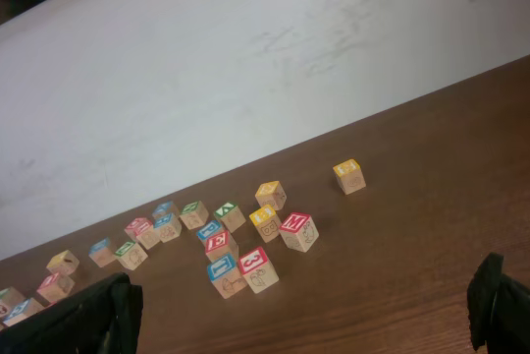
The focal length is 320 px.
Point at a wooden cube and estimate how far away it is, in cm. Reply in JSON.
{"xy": [347, 171], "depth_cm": 41.6}
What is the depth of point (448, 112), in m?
0.502
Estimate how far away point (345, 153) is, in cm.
51.8
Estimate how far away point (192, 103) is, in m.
0.585
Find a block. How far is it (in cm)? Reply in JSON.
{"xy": [297, 229], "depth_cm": 35.4}
